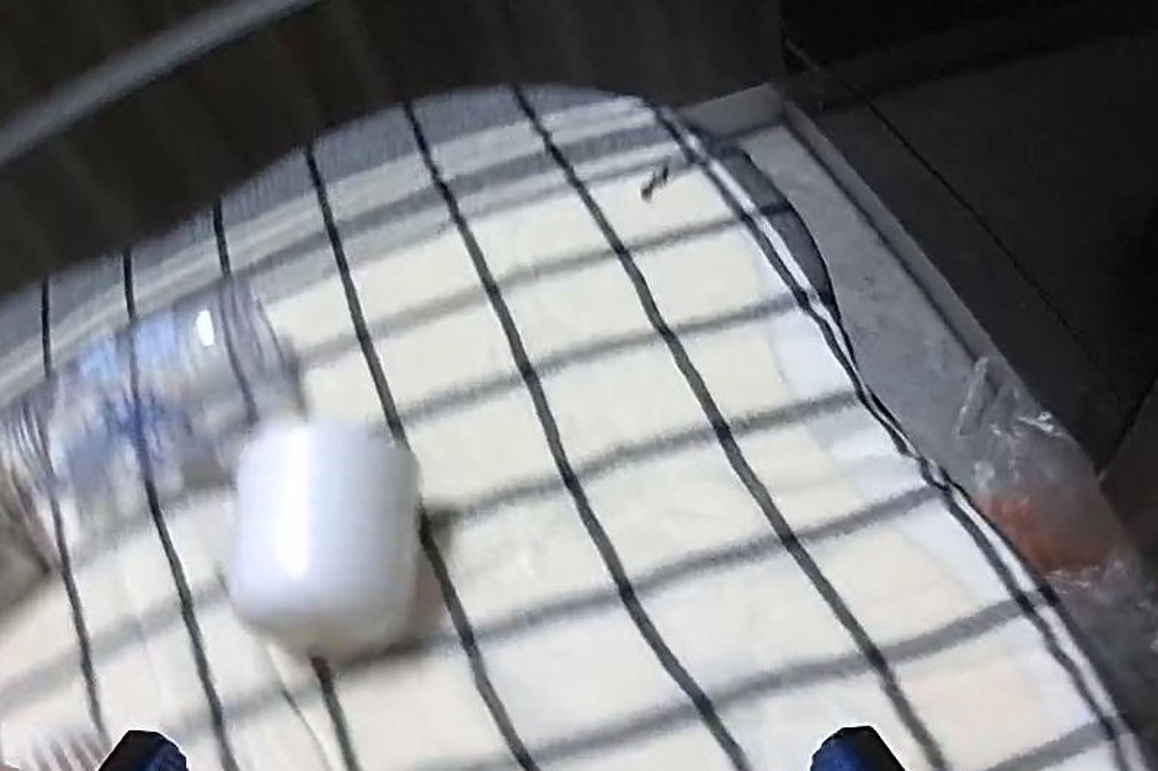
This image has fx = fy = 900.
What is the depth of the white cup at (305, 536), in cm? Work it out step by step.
Physical size ≈ 6.2 cm
Endpoints: (236, 531), (418, 546)
Size in the image = √((418 - 236)² + (546 - 531)²) = 183 px
Distance = focal length × physical size / size in the image = 900 × 6.2 / 183 = 30.5 cm
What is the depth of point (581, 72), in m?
0.91
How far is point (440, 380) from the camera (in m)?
0.38
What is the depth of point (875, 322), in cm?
83.5
